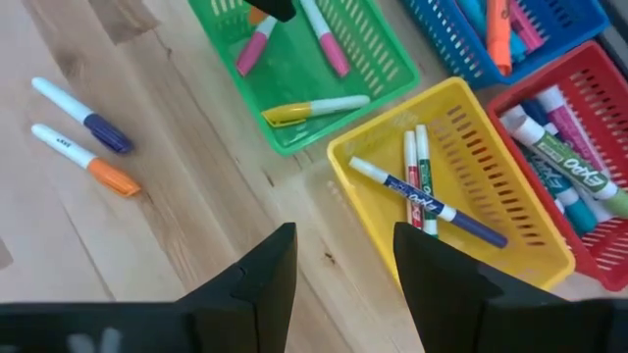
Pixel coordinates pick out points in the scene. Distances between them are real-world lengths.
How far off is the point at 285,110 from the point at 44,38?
19.7 centimetres

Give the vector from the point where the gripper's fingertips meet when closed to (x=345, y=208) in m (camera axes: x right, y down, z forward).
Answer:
(0.014, 0.006, 0.147)

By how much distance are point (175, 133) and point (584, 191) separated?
0.334m

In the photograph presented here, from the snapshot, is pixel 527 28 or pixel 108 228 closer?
pixel 108 228

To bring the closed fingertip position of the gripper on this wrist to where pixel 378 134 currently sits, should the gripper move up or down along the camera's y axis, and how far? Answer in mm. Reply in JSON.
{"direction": "up", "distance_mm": 50}

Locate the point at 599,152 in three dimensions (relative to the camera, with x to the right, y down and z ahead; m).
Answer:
(0.243, -0.022, 0.270)

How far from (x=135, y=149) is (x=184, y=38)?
9.9cm

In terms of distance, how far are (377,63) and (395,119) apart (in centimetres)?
5.2

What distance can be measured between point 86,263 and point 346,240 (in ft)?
0.625

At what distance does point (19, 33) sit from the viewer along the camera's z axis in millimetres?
245

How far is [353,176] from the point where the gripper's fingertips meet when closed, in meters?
0.150

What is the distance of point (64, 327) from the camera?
0.120 ft

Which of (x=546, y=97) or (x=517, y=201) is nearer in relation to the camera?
(x=517, y=201)

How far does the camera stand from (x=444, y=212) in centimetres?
24.1

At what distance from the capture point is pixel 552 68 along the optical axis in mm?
233

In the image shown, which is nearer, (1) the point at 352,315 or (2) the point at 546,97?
(1) the point at 352,315

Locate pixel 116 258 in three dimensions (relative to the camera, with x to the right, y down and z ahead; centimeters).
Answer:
(-14.4, 5.8, 22.9)

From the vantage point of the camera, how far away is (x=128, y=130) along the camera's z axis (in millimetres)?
244

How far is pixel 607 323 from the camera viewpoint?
0.037 metres

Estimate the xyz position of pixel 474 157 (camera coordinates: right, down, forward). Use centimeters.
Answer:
(12.0, -1.6, 23.9)

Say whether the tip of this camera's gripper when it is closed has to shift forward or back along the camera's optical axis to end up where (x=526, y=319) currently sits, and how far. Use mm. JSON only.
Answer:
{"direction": "back", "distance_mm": 61}

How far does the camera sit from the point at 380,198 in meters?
0.257

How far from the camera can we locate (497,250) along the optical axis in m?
0.251

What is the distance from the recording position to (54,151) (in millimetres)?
235

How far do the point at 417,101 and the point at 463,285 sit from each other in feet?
0.560
